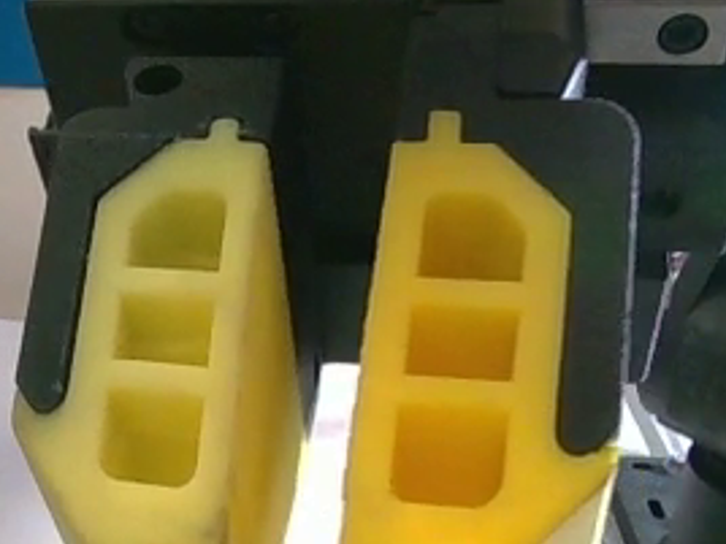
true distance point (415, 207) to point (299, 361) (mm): 51
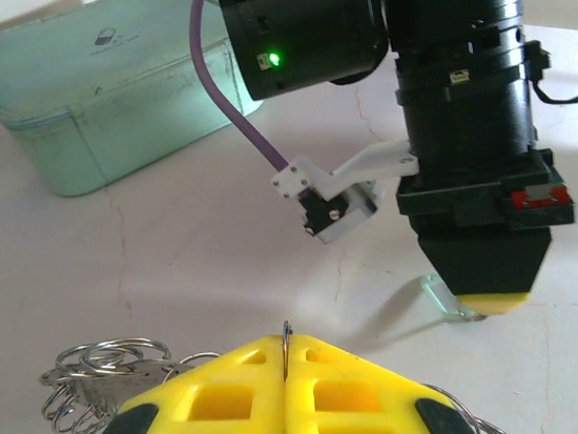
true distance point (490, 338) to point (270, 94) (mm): 201
